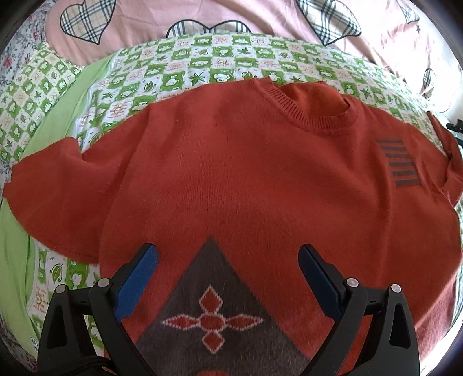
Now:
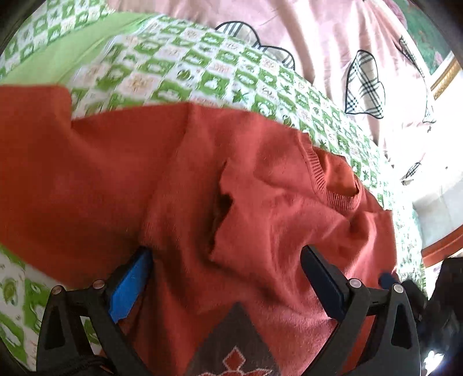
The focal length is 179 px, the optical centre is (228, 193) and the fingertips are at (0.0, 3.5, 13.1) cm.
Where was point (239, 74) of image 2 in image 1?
[193, 62]
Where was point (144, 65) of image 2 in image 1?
[118, 95]
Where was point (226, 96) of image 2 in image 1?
[185, 84]
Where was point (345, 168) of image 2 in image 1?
[325, 89]
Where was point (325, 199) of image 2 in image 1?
[310, 125]
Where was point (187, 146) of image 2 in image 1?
[150, 132]
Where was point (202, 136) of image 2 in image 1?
[162, 123]
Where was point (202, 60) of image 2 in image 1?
[159, 69]
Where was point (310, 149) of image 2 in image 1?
[272, 88]
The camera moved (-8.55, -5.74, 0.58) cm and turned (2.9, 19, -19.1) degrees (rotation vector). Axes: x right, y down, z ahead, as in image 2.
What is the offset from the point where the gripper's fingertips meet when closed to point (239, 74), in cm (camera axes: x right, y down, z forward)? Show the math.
Match in image 1: (193, 62)
Lens distortion: noticeable, but triangulation still works here
Without the rotation = (193, 62) rotated by (-2.9, -19, 19.1) degrees = (177, 51)
Parallax in x = 177 - 239 = -62 px
Pixels from centre = 177 - 228 = -51 px
Depth = (focal length * move right - pixels from centre * move ahead) / parallax = (179 * (-8.55) - (-51) * 0.58) / (-62) = (-1530.45 - (-29.58)) / (-62) = -1500.87 / (-62) = 24.2 cm
Right of the camera: about 1.7 cm
Down from the camera: about -19.2 cm
From the fingertips = (right, down, depth) - fingertips = (1.7, -19.2, 24.2) - (0.0, 3.5, 13.1) = (1.7, -22.7, 11.1) cm
Would the fingertips close on that exact spot? no
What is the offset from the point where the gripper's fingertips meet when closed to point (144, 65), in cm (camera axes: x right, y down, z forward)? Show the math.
Match in image 1: (118, 95)
Lens distortion: too large to triangulate
Depth by eye: about 17.9 cm
Right of the camera: about -11.6 cm
Down from the camera: about -17.7 cm
From the fingertips = (right, down, depth) - fingertips = (-11.6, -17.7, 17.9) - (0.0, 3.5, 13.1) = (-11.6, -21.2, 4.8) cm
Would the fingertips close on that exact spot? no
